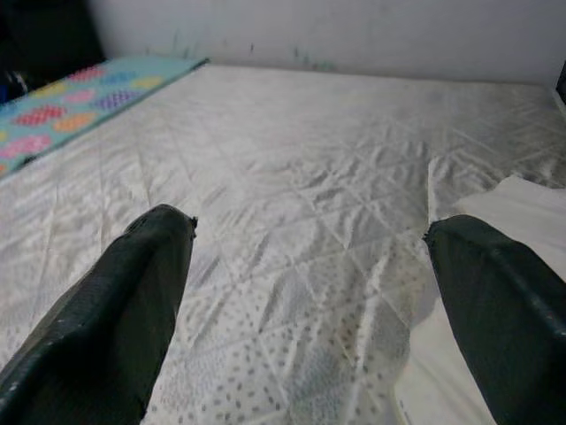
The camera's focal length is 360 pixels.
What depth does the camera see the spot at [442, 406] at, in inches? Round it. 11 inches
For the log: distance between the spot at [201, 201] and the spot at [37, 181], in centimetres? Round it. 42 centimetres
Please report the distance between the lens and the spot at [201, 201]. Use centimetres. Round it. 73 centimetres
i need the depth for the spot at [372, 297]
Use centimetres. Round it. 53 centimetres
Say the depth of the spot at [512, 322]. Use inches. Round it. 3 inches
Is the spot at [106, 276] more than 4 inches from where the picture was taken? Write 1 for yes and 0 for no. 0
